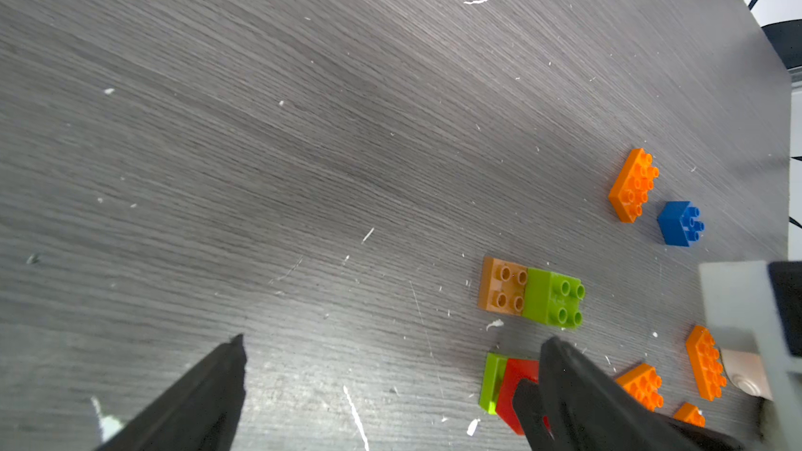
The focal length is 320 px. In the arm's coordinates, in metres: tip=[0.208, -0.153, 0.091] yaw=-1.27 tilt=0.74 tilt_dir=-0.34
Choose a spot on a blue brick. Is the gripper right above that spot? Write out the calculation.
Blue brick: pixel (679, 224)
Spot straight below the gripper: (311, 301)
Error right in the picture ≈ 0.361 m
Error up in the picture ≈ 0.032 m
Picture right, in the arm's axes = (cos(yaw), sin(yaw)) = (cos(-1.27), sin(-1.27)) = (0.296, -0.955)
Picture up, in the arm's axes = (-sin(yaw), cos(yaw)) = (0.955, 0.296)
Move = error right × picture right + error up × picture up = 0.361 × (0.296, -0.955) + 0.032 × (0.955, 0.296) = (0.137, -0.335) m
Goal = tip + move = (0.208, -0.153) + (0.137, -0.335) = (0.345, -0.488) m
Distance to move = √(0.137² + (-0.335)²) = 0.362 m
Lined up (within 0.02 m)? 0.362 ≥ 0.02, so no
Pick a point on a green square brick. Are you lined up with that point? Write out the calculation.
Green square brick: pixel (555, 292)
Spot straight below the gripper: (311, 301)
Error right in the picture ≈ 0.151 m
Error up in the picture ≈ -0.005 m, after correcting for the viewing angle (in raw pixels, the point is above the landing spot)
Picture right, in the arm's axes = (cos(yaw), sin(yaw)) = (cos(-1.27), sin(-1.27)) = (0.296, -0.955)
Picture up, in the arm's axes = (-sin(yaw), cos(yaw)) = (0.955, 0.296)
Move = error right × picture right + error up × picture up = 0.151 × (0.296, -0.955) + (-0.005) × (0.955, 0.296) = (0.040, -0.146) m
Goal = tip + move = (0.208, -0.153) + (0.040, -0.146) = (0.248, -0.299) m
Distance to move = √(0.040² + (-0.146)²) = 0.151 m
Lined up (within 0.02 m)? 0.151 ≥ 0.02, so no
